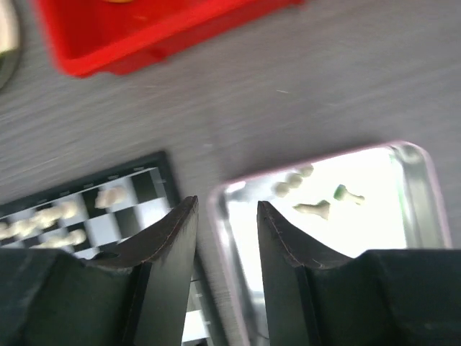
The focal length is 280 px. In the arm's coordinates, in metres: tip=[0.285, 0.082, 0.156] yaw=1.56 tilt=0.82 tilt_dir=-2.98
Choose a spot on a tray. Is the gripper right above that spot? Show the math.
Tray: pixel (396, 212)
Where the gripper would land: (253, 181)
Error right in the image ≈ 0.140 m
Error up in the image ≈ -0.027 m
Image right, in the arm's axes = (cos(yaw), sin(yaw)) = (cos(1.56), sin(1.56)) = (0.011, 1.000)
Image up, in the arm's axes = (-sin(yaw), cos(yaw)) = (-1.000, 0.011)
Move = error right × image right + error up × image up = 0.140 × (0.011, 1.000) + (-0.027) × (-1.000, 0.011) = (0.029, 0.140) m
Target = tip + move = (0.285, 0.082) + (0.029, 0.140) = (0.314, 0.222) m
Distance to move = √(0.029² + 0.140²) = 0.143 m
Lined up (within 0.02 m)? 0.143 ≥ 0.02, so no
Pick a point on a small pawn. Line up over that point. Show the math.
Small pawn: pixel (341, 194)
Where the gripper would land: (253, 181)
Error right in the image ≈ 0.088 m
Error up in the image ≈ -0.011 m
Image right, in the arm's axes = (cos(yaw), sin(yaw)) = (cos(1.56), sin(1.56)) = (0.011, 1.000)
Image up, in the arm's axes = (-sin(yaw), cos(yaw)) = (-1.000, 0.011)
Move = error right × image right + error up × image up = 0.088 × (0.011, 1.000) + (-0.011) × (-1.000, 0.011) = (0.012, 0.088) m
Target = tip + move = (0.285, 0.082) + (0.012, 0.088) = (0.297, 0.170) m
Distance to move = √(0.012² + 0.088²) = 0.089 m
Lined up to begin with (within 0.02 m)? 0.089 ≥ 0.02, so no
